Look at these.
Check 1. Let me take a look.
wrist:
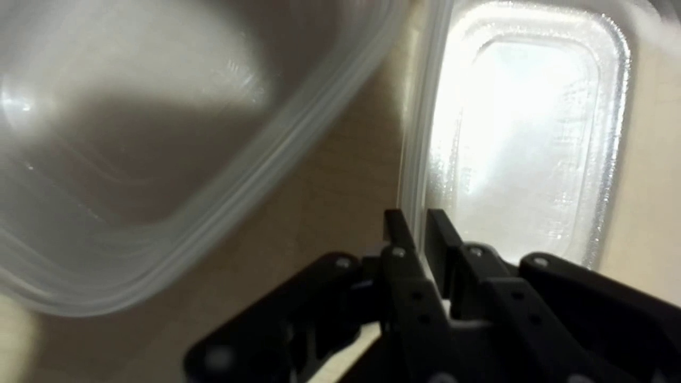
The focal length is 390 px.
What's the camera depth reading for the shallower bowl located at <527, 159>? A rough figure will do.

228mm

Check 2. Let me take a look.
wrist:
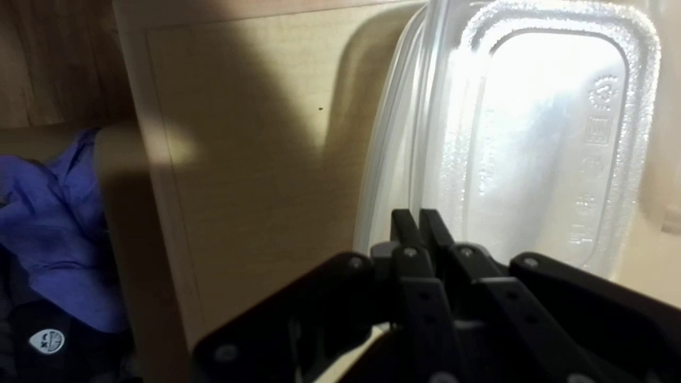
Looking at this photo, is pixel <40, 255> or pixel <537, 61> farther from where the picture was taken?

pixel <40, 255>

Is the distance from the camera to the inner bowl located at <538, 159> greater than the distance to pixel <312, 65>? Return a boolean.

false

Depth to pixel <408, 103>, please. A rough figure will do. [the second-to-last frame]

219mm

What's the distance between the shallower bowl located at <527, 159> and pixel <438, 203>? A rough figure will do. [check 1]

59mm

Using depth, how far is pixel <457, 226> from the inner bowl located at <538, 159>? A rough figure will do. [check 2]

59mm

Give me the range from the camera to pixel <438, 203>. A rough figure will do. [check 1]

227mm

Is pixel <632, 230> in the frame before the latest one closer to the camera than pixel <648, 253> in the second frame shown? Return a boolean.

true

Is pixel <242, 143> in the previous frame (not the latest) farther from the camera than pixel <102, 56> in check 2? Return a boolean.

false

